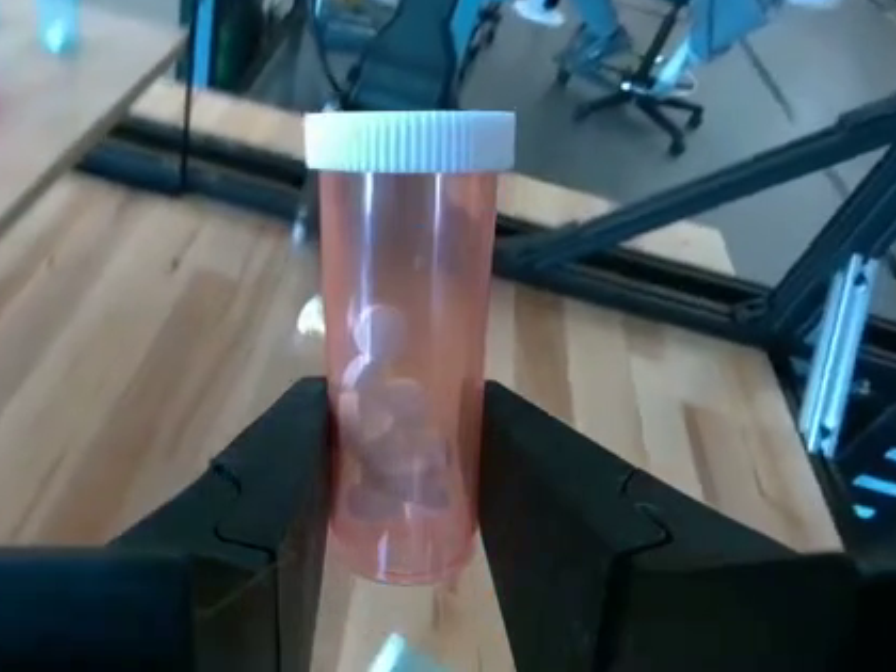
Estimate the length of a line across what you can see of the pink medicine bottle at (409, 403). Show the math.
Physical size ≈ 6.2 cm
Edges: (409, 112), (409, 583)
Apparent size = 583 − 112 = 471 px
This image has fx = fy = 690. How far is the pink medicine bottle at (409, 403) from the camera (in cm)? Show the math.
Depth = focal length × physical size / apparent size = 690 × 6.2 / 471 = 9.1 cm
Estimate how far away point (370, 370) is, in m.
0.090
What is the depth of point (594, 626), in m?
0.065
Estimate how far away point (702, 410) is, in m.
0.517
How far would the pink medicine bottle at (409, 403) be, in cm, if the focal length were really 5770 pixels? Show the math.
Depth = focal length × physical size / apparent size = 5770 × 6.2 / 471 = 76.0 cm
